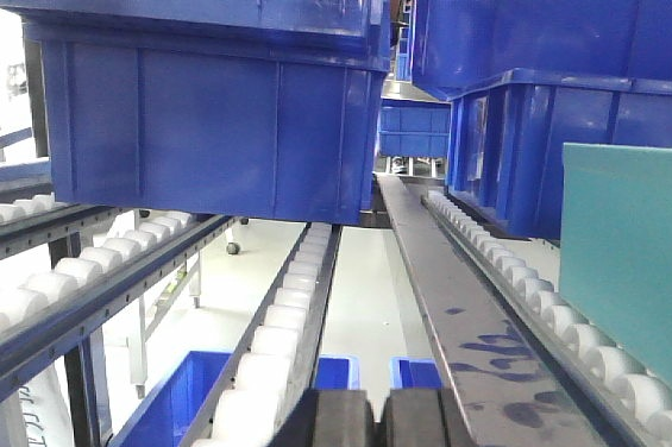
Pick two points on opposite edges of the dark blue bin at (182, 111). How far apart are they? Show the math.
Actual size ≈ 31.5 cm
Edge pixels: (48, 111), (377, 111)
Size in pixels = 377 - 48 = 329 px
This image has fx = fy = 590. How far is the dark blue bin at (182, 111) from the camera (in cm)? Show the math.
Depth = focal length × actual size / size in pixels = 590 × 31.5 / 329 = 56.5 cm
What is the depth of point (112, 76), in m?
0.56
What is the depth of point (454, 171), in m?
0.95
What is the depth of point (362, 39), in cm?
52.2
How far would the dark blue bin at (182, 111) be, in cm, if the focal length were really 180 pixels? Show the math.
Depth = focal length × actual size / size in pixels = 180 × 31.5 / 329 = 17.2 cm
